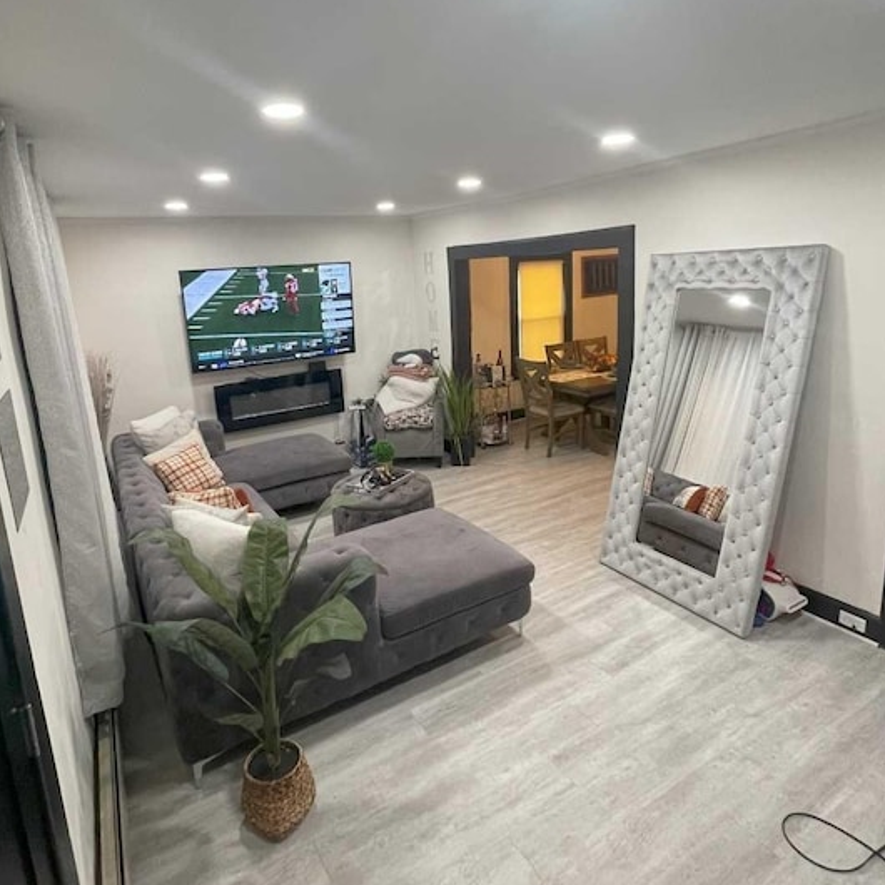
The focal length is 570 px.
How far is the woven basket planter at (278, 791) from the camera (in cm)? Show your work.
Edge pixels: (281, 741), (280, 842)
Actual size ≈ 33.1 cm
Size in the image = √((281 − 280)² + (842 − 741)²) = 101 px
Distance = focal length × actual size ÷ size in the image = 570 × 33.1 ÷ 101 = 186.8 cm
